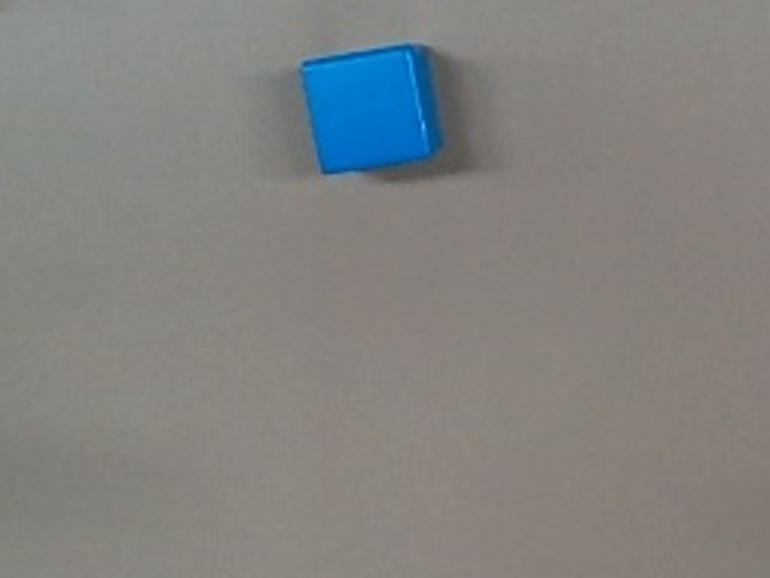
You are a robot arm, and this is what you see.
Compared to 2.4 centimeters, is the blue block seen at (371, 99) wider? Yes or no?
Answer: Yes.
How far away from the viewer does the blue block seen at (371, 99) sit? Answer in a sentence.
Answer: The blue block seen at (371, 99) is at a depth of 51.4 centimeters.
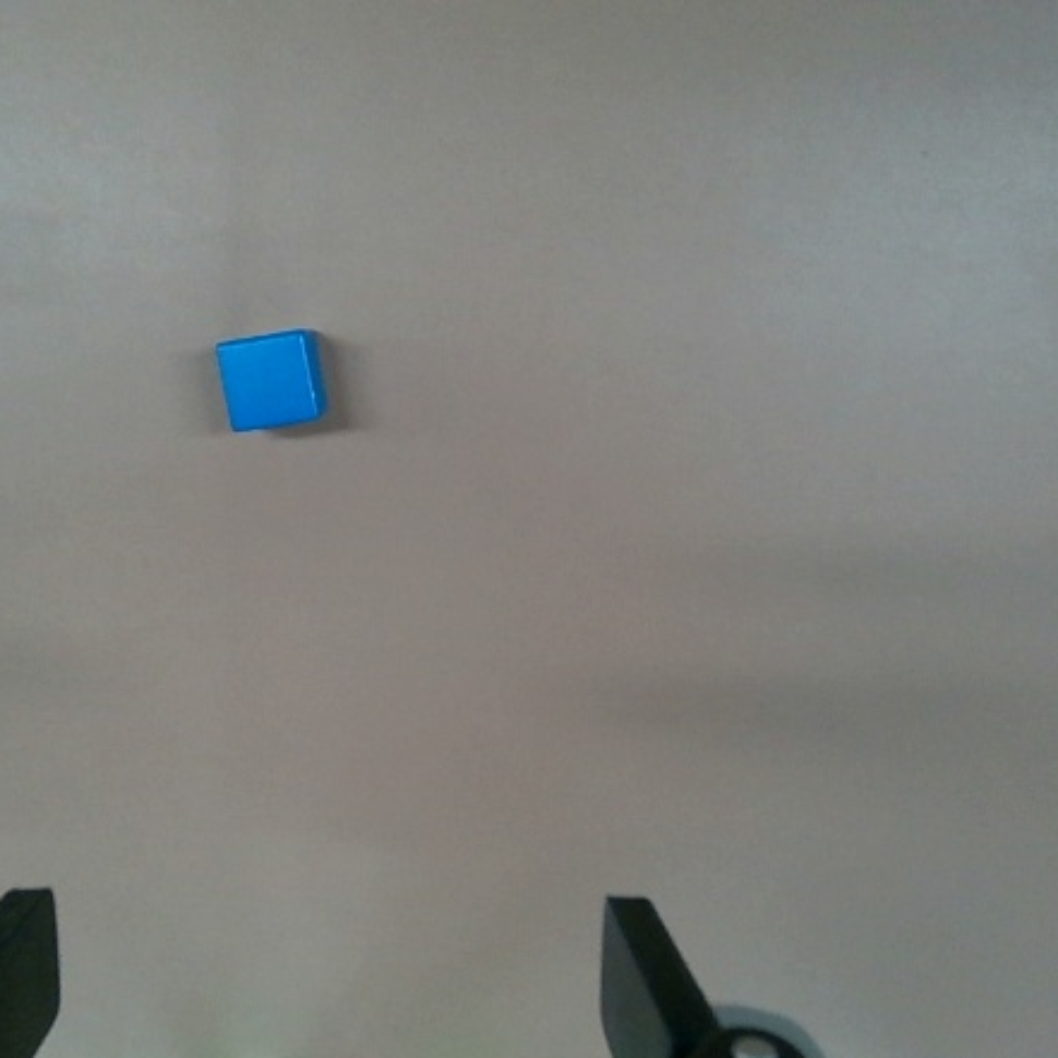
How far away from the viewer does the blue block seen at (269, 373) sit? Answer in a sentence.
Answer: The blue block seen at (269, 373) is at a depth of 51.2 centimeters.
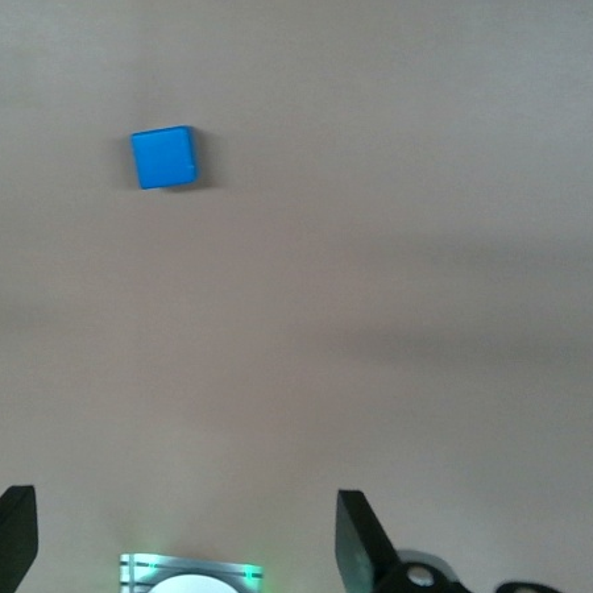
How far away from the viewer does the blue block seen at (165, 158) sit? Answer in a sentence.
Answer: The blue block seen at (165, 158) is at a depth of 45.9 centimeters.
